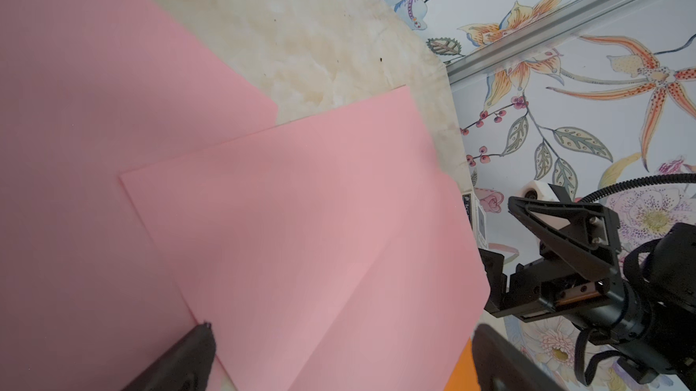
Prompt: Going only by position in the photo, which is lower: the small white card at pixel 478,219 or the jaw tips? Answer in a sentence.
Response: In the photo, the jaw tips appear lower than the small white card at pixel 478,219.

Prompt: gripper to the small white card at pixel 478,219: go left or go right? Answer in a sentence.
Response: In this image, the small white card at pixel 478,219 sits on the gripper's right.

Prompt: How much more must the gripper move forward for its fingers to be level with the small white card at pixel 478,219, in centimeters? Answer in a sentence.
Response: Depth-wise, along the approach, the small white card at pixel 478,219 lies in front of the fingers by 26.0 centimeters.

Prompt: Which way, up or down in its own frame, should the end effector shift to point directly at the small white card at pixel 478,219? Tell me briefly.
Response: It's down in the gripper's frame.

